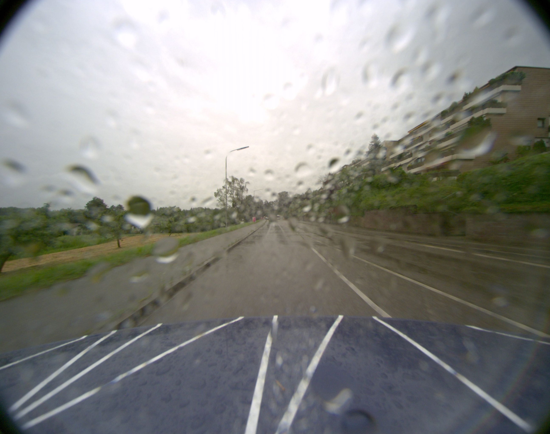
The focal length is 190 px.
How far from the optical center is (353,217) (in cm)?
2420

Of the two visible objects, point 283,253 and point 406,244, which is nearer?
point 283,253

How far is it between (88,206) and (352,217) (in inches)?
3183

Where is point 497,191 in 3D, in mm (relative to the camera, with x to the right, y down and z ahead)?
(10246, -1264, 8926)

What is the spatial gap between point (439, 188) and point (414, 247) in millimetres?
11417

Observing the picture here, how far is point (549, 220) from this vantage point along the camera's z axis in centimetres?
736

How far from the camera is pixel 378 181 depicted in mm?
21447

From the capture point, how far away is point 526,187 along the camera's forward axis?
26.3 ft

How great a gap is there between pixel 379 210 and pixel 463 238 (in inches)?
287

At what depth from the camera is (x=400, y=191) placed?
1746 centimetres

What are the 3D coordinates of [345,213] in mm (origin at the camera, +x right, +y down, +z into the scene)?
(9957, -770, 27484)

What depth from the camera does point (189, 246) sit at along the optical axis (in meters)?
10.4

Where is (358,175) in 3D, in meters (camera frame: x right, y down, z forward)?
(19.80, -10.50, 46.41)

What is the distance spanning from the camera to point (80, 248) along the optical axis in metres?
29.2

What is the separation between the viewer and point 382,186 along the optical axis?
21.0 meters

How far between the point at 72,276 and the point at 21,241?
1412 centimetres

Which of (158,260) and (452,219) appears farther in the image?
(452,219)

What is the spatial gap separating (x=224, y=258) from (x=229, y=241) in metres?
4.92

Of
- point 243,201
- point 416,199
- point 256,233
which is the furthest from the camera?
point 243,201

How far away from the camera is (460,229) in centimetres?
1254

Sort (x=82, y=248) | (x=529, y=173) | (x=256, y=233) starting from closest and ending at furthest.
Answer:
1. (x=529, y=173)
2. (x=256, y=233)
3. (x=82, y=248)

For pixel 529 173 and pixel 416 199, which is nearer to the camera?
pixel 529 173

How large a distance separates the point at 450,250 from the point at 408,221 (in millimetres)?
6659
